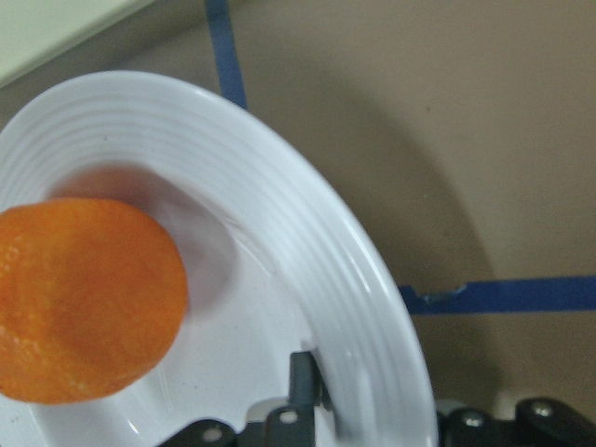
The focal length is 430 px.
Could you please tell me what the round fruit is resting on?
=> A white plate
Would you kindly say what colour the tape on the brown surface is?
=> The tape is blue.
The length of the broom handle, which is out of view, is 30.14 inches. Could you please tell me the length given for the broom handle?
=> 30.14 inches
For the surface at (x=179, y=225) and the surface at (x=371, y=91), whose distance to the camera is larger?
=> The surface at (x=179, y=225).
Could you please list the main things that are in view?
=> In view are an orange, a white plate, strips of blue tape on a brown surface, black gripper parts and part of a pale object in the top left corner.
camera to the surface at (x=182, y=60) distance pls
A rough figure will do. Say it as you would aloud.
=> Sixteen centimetres.
